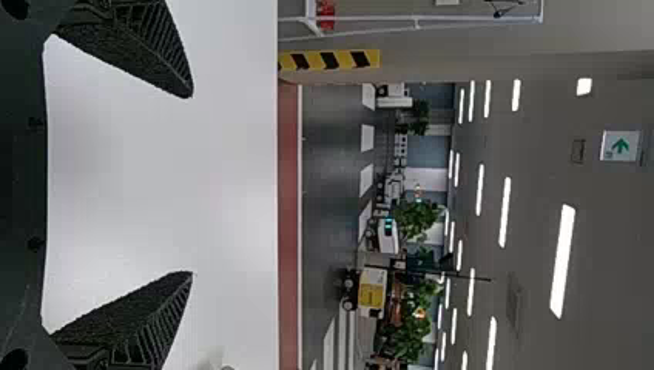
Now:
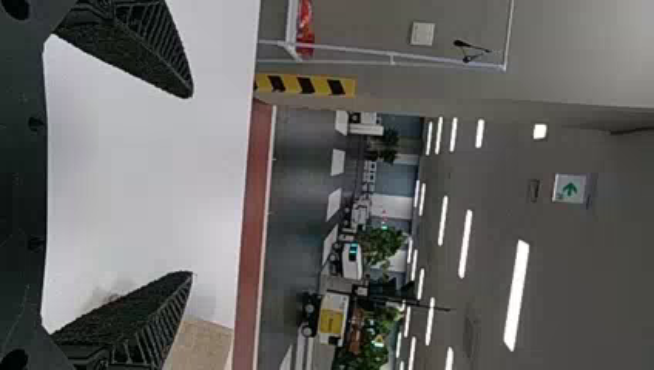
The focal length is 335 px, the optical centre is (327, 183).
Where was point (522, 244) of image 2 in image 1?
[567, 209]
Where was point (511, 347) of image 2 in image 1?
[558, 314]
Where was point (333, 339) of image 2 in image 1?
[374, 312]
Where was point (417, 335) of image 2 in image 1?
[458, 306]
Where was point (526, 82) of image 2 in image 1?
[567, 32]
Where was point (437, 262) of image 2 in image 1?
[475, 233]
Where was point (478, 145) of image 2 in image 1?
[515, 108]
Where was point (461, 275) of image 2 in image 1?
[502, 244]
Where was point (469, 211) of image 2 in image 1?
[508, 179]
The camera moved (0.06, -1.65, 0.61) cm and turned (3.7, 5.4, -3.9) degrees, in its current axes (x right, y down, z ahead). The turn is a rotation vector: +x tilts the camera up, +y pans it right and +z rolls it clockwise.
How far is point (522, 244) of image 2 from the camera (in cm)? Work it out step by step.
In image 1: (567, 209)
Lens distortion: small
Corrected for the turn = (567, 209) rotated by (-3.7, -5.4, 3.9) degrees = (521, 243)
Disparity in x = 521 - 522 = -1 px, too small to triangulate
Depth ≈ 371.1 cm
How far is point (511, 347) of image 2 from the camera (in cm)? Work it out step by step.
In image 1: (558, 314)
Lens distortion: small
Corrected for the turn = (558, 314) rotated by (-3.7, -5.4, 3.9) degrees = (510, 345)
Disparity in y = 345 - 347 = -2 px, too small to triangulate
Depth ≈ 368.9 cm
